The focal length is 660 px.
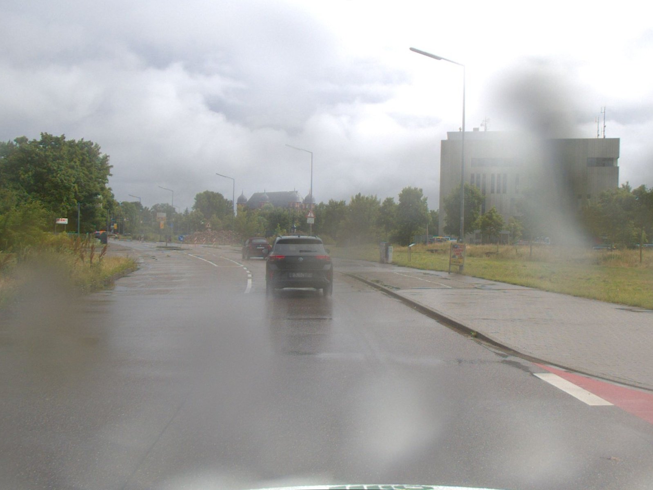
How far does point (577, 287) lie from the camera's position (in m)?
19.8

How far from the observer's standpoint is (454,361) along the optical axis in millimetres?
8279

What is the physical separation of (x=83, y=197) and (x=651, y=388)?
67.3 metres

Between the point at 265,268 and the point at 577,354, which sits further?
the point at 265,268

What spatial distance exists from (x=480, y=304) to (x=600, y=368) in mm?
6233

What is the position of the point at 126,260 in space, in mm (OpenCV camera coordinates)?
(-9325, 680, 31097)

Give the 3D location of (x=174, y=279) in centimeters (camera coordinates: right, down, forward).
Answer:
(-563, 123, 2461)

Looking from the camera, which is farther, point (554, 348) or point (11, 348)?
point (11, 348)

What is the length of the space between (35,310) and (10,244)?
7.56m

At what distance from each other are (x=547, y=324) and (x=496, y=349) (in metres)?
2.49

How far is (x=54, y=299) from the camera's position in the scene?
52.7 feet

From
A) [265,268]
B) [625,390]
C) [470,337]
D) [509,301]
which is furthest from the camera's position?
[265,268]

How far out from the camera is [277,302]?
649 inches

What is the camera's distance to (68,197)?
210 feet

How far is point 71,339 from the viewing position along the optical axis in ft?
56.2

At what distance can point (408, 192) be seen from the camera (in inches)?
2848

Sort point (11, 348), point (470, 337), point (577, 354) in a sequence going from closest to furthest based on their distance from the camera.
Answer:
point (577, 354)
point (470, 337)
point (11, 348)

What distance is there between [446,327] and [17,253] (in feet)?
51.4

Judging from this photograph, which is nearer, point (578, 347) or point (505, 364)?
point (505, 364)

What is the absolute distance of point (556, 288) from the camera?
18.6 meters

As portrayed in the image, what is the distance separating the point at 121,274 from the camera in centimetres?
2649

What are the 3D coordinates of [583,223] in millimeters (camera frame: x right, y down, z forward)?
(29754, -2416, 75476)

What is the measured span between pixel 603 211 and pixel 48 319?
2277 inches
